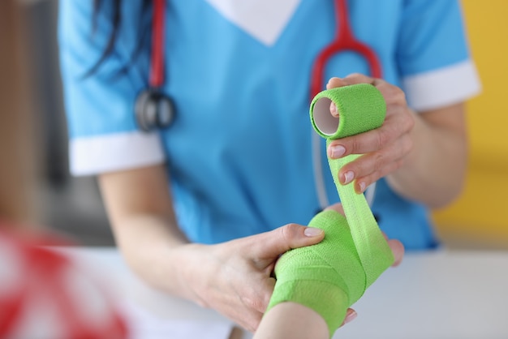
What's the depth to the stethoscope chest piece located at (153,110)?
around 127.2 centimeters
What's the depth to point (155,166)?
around 130.0 centimeters
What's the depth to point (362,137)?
around 89.0 centimeters
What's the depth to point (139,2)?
around 128.6 centimeters
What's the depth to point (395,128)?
around 96.0 centimeters
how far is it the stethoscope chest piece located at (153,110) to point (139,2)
around 13.0 centimeters
